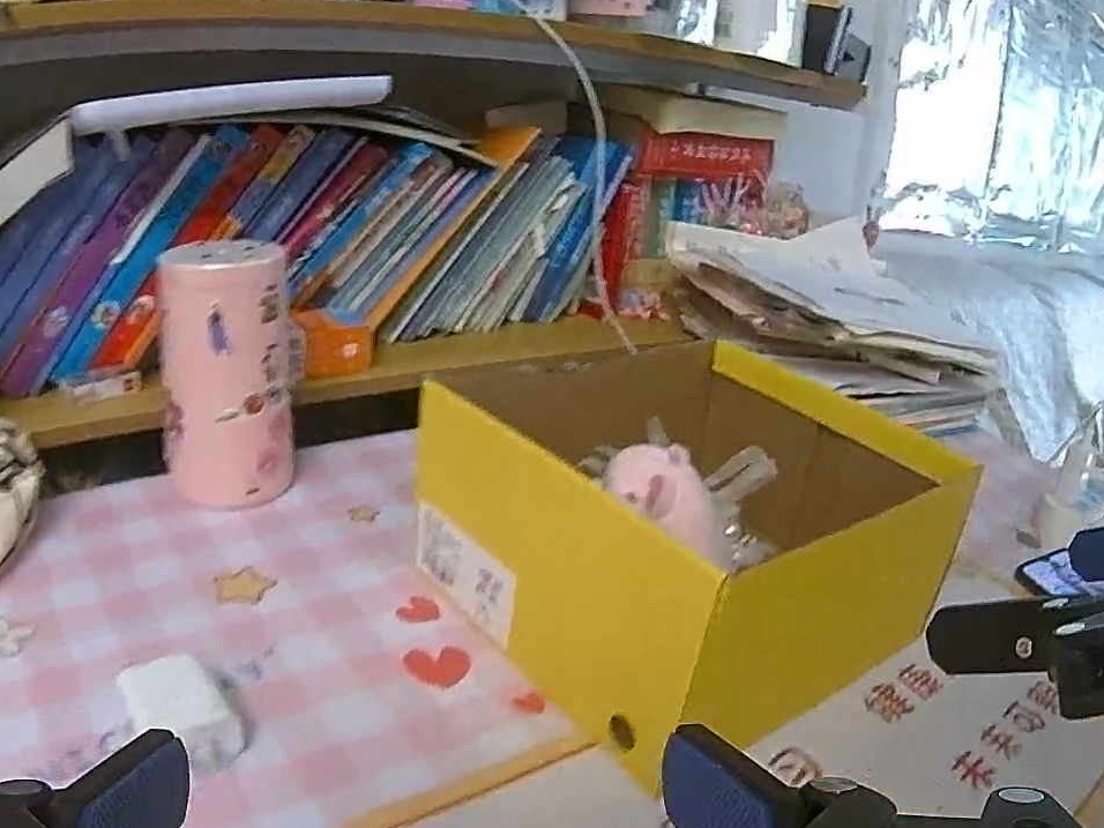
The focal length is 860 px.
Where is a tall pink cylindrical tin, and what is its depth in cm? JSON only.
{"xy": [230, 450], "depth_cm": 54.1}
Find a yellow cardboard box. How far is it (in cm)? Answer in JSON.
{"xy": [609, 618], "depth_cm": 36.5}
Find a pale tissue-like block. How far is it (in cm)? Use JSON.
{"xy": [172, 695], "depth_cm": 36.5}
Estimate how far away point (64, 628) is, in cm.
44.1
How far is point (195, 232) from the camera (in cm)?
61.9
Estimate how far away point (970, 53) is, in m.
1.260
